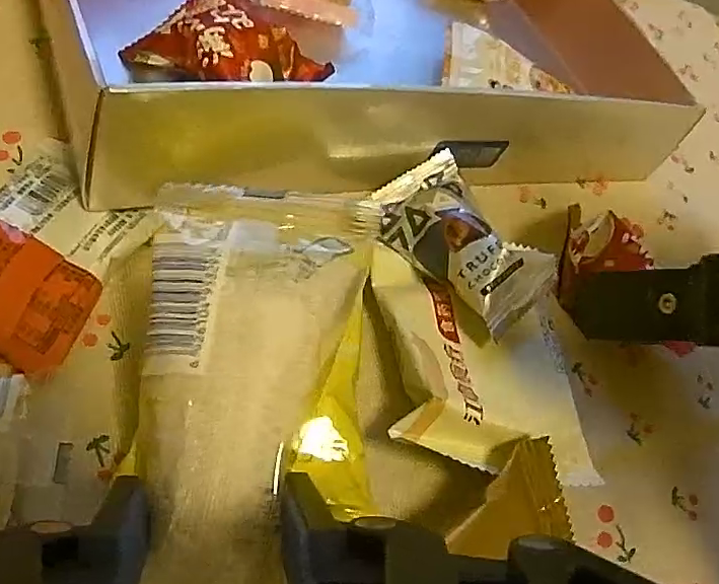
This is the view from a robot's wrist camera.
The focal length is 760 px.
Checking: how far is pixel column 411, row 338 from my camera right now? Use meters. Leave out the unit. 0.208
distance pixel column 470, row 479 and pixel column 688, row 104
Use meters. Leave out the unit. 0.199
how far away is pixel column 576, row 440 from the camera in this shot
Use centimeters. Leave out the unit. 20.3
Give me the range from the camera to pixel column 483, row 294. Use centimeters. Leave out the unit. 21.2
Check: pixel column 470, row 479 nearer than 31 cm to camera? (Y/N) Y
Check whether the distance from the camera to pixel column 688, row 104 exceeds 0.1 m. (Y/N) Y
